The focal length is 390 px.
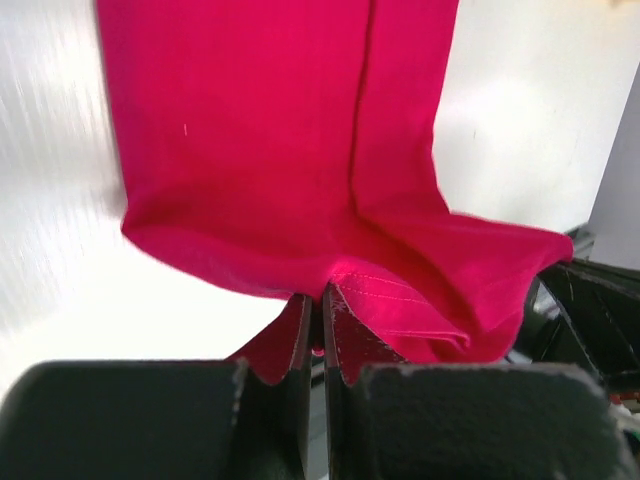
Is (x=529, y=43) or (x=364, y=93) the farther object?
(x=529, y=43)

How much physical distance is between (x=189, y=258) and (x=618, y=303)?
25.4cm

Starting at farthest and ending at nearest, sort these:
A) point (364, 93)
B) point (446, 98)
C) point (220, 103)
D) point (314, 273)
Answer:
point (446, 98), point (364, 93), point (220, 103), point (314, 273)

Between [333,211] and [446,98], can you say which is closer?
[333,211]

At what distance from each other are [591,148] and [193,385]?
0.67 meters

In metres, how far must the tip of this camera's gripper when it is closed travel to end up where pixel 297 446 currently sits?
0.08

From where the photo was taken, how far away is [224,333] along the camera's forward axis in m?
0.27

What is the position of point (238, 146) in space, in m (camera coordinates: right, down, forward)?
(-0.049, -0.058, 0.228)

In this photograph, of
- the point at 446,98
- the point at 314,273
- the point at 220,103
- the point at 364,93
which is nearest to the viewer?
the point at 314,273

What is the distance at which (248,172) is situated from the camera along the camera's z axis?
0.24 metres

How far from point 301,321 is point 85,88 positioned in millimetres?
156

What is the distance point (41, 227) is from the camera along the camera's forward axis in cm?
18.5

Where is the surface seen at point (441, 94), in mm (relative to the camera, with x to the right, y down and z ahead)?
(95, -122, 313)

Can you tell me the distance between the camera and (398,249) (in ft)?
0.83

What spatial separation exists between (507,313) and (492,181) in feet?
0.73

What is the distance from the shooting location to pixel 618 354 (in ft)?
0.79

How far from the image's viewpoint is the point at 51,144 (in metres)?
0.18

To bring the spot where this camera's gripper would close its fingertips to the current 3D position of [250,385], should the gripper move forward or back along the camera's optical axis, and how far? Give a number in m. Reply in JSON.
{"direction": "back", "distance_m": 0.110}

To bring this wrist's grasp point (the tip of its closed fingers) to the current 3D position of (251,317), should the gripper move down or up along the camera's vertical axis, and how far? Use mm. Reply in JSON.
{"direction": "down", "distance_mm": 34}

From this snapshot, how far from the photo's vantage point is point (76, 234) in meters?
0.20

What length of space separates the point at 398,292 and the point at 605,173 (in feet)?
2.12

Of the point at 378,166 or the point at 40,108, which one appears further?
the point at 378,166

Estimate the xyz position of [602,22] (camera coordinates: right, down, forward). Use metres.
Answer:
(0.323, -0.258, 0.448)

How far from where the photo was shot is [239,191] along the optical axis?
235 millimetres

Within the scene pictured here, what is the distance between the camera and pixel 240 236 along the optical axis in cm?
22.4

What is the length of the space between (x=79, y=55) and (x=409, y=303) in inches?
7.45

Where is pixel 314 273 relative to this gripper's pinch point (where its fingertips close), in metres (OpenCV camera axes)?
(-0.001, -0.007, 0.002)
